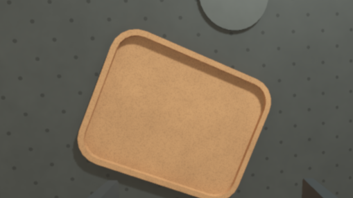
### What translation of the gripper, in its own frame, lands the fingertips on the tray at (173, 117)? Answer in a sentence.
The tray is 1.9 in to the left, 0.2 in up and 8.9 in forward.

